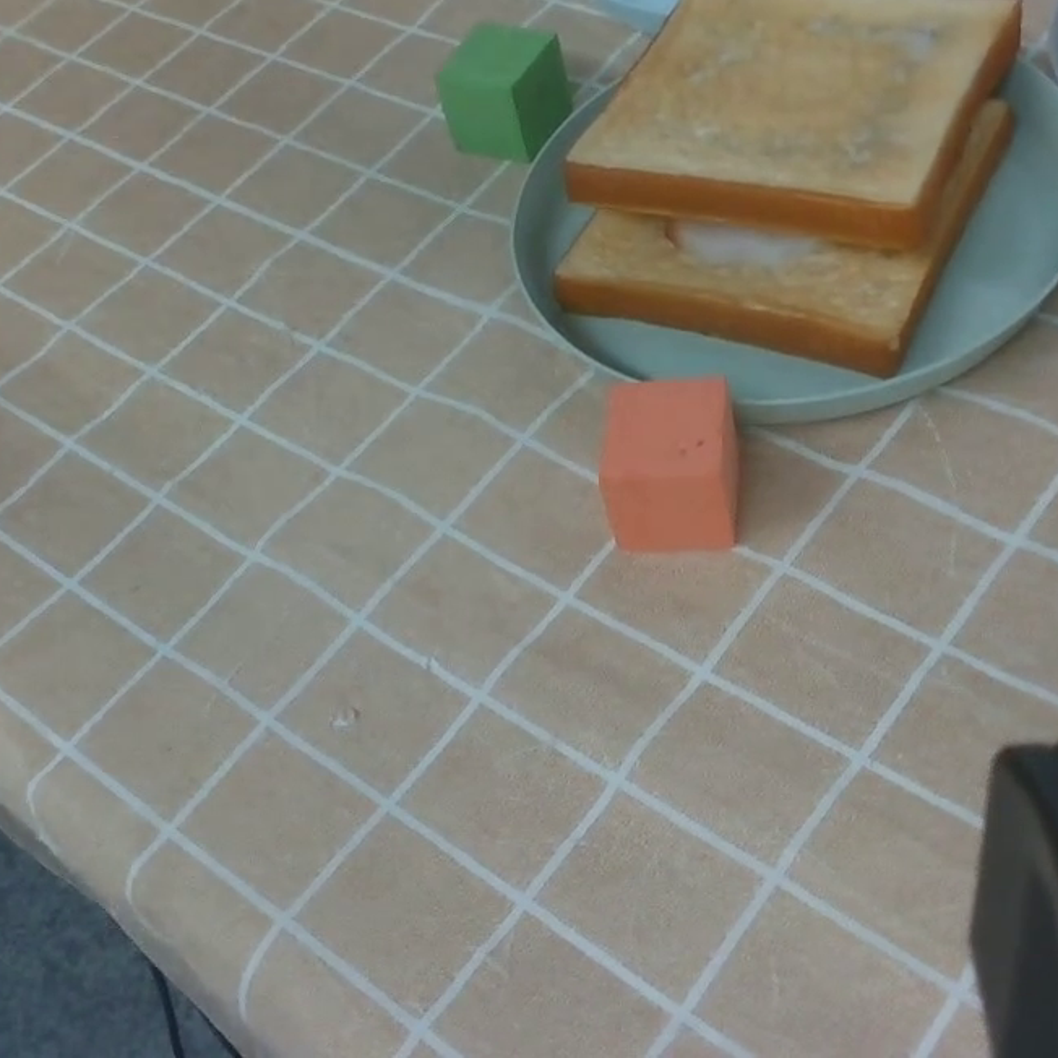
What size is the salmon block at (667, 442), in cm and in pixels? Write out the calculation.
True span ≈ 4.9 cm
Opposite edges: (664, 382), (673, 551)
Span in the image = sqrt((673 - 664)^2 + (551 - 382)^2) = 169 px
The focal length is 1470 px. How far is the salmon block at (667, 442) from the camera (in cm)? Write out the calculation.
Depth = focal length * true span / span in the image = 1470 * 4.9 / 169 = 42.6 cm
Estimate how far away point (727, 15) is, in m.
0.511
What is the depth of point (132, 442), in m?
0.513
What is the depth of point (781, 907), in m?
0.356
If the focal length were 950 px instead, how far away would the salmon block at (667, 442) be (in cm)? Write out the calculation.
Depth = focal length * true span / span in the image = 950 * 4.9 / 169 = 27.5 cm
